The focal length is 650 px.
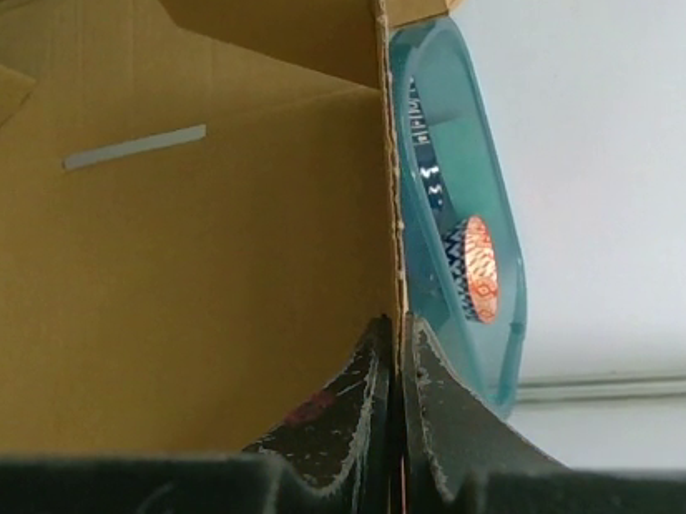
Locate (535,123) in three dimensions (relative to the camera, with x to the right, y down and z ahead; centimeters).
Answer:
(20.3, -14.0, 66.5)

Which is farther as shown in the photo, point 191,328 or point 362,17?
point 191,328

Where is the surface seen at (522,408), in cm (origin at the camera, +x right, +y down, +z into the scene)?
(24.0, 20.2, 85.4)

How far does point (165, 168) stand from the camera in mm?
210

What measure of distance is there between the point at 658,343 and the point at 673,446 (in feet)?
0.405

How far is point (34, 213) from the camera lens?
8.97 inches

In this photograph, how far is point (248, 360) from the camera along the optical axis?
0.189m

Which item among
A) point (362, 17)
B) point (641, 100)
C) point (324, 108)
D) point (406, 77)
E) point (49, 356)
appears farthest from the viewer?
point (641, 100)

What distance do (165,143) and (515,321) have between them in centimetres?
59.3

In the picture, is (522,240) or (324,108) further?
(522,240)

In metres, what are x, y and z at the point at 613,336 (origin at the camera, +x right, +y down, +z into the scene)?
(0.339, 0.100, 0.784)

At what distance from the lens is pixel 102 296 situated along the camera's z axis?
21.1 cm

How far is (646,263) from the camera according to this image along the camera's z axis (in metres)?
0.712

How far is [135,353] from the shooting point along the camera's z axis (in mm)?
202

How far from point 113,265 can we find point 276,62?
81mm

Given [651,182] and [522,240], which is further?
[522,240]

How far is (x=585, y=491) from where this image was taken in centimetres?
3.2

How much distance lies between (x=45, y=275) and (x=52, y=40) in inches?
3.28

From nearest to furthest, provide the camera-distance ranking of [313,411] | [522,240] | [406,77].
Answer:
[313,411], [406,77], [522,240]

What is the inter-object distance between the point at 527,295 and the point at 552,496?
31.21 inches

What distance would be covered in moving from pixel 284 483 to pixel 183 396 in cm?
16.8

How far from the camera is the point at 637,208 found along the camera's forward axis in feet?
2.229

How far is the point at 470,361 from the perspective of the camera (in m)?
0.551
